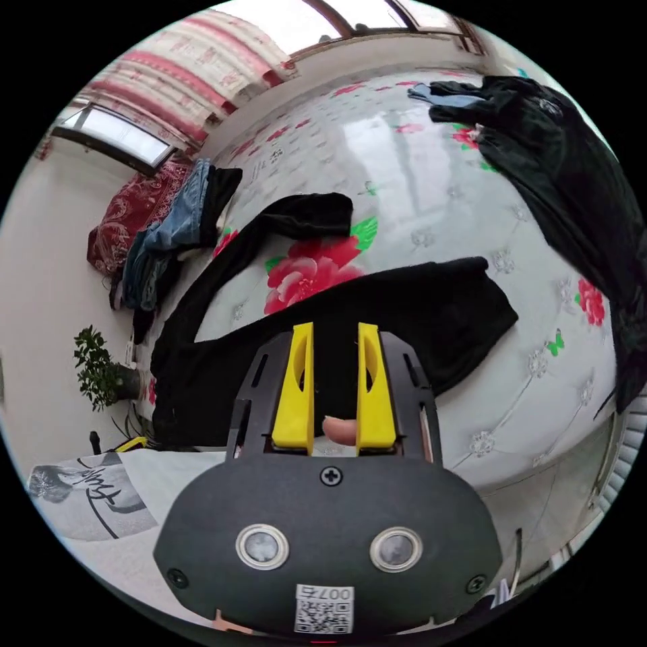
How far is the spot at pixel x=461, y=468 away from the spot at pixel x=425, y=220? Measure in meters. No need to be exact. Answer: 0.37 meters
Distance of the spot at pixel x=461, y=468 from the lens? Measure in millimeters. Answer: 165 millimeters
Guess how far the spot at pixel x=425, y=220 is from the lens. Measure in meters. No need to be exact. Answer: 0.26 meters
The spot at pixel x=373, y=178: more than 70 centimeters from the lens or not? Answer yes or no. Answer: no
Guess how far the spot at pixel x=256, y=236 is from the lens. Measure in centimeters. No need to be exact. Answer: 42 centimeters
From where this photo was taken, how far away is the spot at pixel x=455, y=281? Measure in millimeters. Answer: 200 millimeters
